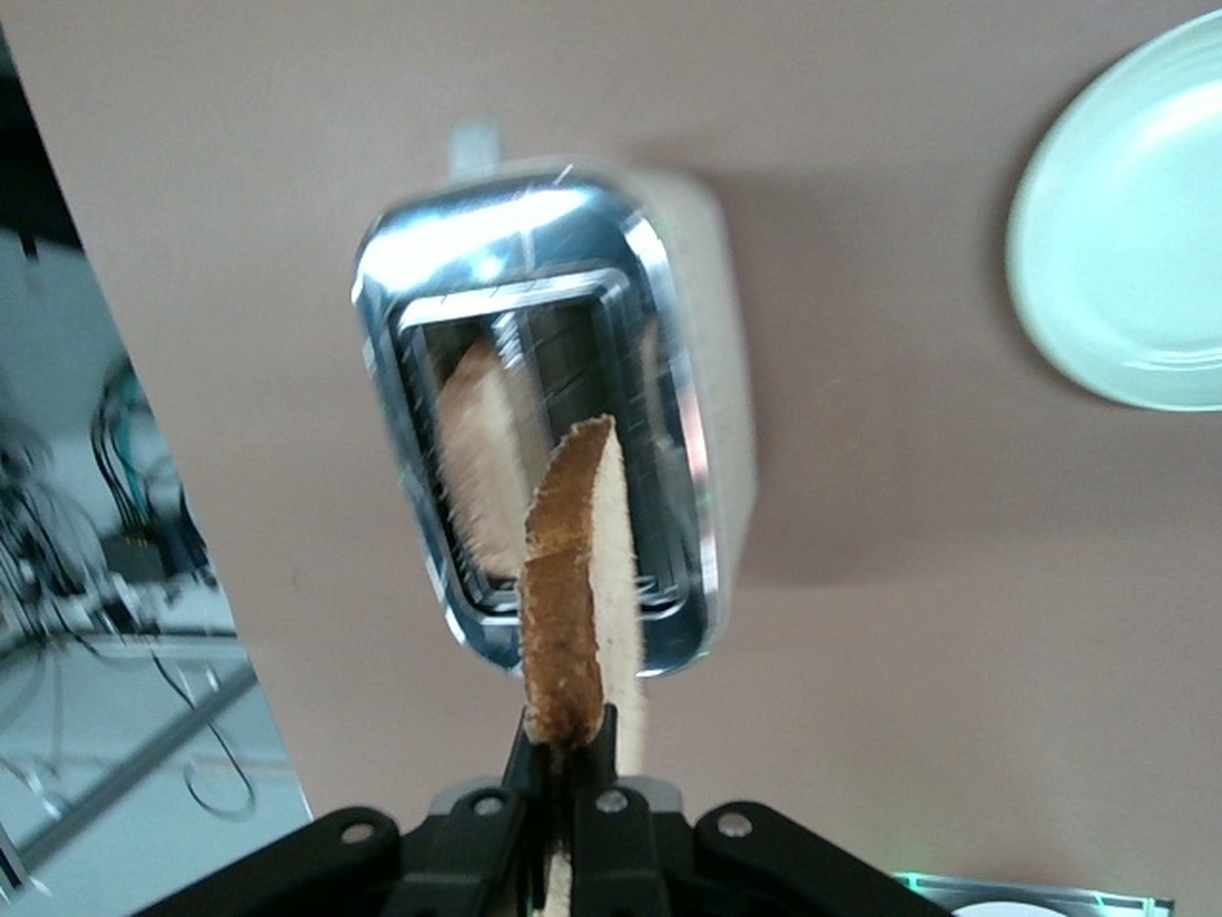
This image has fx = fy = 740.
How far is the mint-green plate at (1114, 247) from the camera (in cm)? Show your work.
Real size ≈ 17.0 cm
Opposite edges: (1114, 67), (1114, 398)
Size in the image = 398 − 67 = 331 px
Depth = focal length × real size / size in the image = 740 × 17.0 / 331 = 38.0 cm
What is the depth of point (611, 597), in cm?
17.1
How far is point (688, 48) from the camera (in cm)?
42.8
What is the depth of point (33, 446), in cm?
169.5
